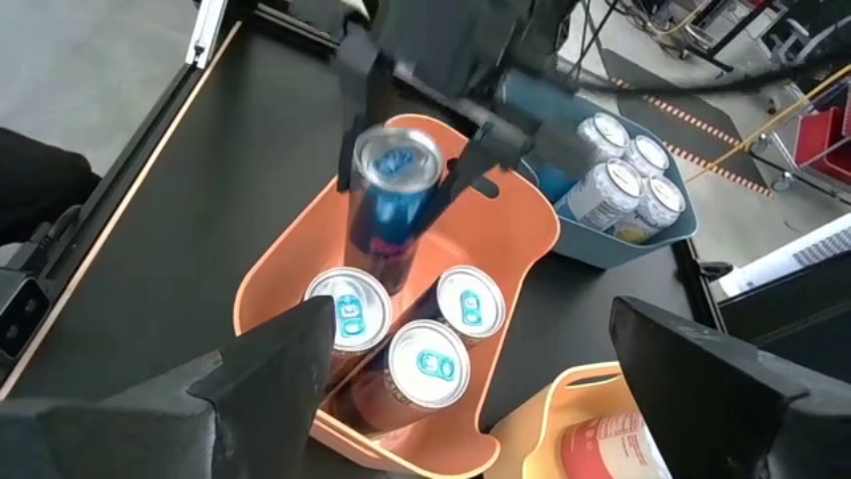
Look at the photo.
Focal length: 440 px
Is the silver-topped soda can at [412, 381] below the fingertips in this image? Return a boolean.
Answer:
true
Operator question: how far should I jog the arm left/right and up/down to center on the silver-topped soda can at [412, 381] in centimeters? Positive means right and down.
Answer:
[-2.0, 10.1]
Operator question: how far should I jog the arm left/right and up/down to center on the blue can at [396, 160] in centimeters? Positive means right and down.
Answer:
[-2.9, -1.3]
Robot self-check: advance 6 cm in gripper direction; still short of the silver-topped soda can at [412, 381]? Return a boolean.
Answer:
true
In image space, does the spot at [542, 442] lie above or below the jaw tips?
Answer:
below
